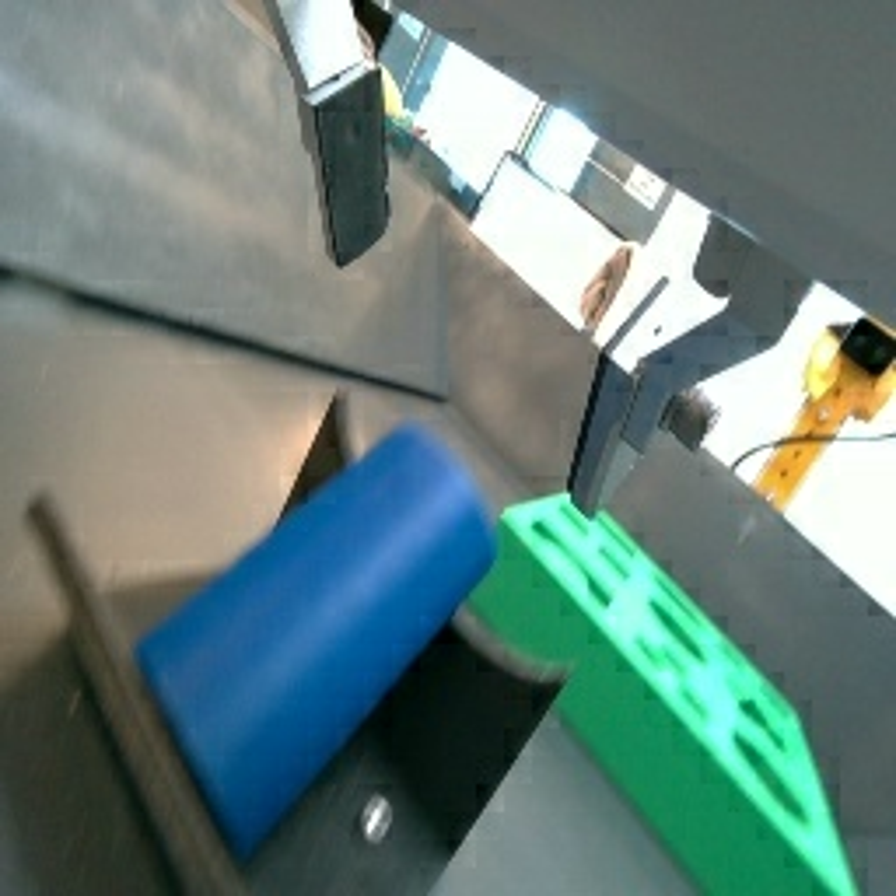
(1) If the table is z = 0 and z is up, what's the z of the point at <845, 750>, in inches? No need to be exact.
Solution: 2 inches
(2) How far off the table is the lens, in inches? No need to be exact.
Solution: 6 inches
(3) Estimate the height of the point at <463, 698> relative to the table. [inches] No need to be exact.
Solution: 2 inches
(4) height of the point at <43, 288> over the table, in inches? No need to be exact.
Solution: 0 inches
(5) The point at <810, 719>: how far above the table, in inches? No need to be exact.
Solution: 2 inches
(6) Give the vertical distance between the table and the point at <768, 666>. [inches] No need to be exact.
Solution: 2 inches
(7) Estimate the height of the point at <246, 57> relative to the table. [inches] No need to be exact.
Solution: 5 inches
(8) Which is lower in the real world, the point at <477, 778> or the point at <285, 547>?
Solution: the point at <477, 778>
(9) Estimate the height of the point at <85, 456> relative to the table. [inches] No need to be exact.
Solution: 0 inches
